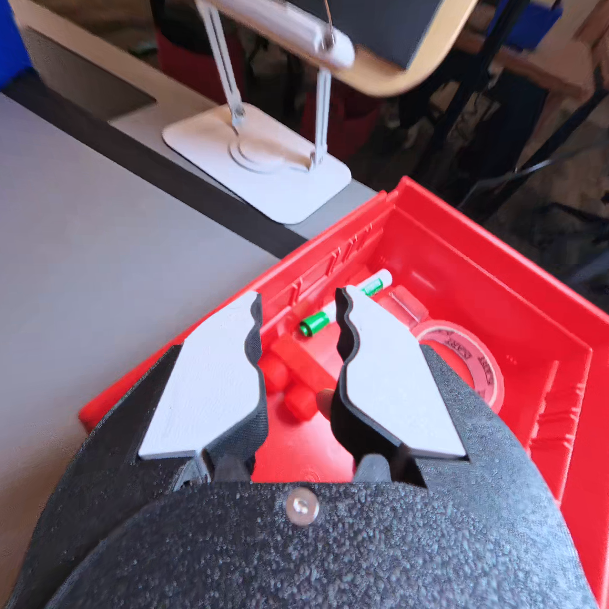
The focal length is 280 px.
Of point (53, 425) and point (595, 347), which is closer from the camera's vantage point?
point (53, 425)

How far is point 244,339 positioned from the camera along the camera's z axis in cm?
9.4

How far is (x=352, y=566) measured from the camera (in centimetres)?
4.2

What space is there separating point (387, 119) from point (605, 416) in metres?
2.106

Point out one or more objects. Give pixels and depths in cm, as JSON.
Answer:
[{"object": "green-capped marker", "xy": [317, 322], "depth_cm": 25.1}, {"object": "red bin", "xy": [479, 267], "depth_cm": 24.7}, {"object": "red tape roll", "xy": [473, 356], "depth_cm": 27.2}, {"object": "red block", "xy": [288, 373], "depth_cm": 22.2}]

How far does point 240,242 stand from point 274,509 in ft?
0.943

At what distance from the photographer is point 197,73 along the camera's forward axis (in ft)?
5.103

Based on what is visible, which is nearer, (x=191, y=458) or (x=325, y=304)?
(x=191, y=458)

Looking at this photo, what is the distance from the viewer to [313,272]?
0.689 ft

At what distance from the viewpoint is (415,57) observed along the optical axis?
0.207m

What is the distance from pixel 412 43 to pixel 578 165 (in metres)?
3.292

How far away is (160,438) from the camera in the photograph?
63 mm

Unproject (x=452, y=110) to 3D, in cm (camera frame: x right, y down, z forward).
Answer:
(48.9, -64.2, 94.7)

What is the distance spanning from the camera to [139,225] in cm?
29.1

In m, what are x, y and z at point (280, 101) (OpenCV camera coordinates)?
(-0.173, -1.374, 1.927)

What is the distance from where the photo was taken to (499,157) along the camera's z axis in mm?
1548

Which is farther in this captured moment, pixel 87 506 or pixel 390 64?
pixel 390 64

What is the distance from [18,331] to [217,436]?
0.255 m
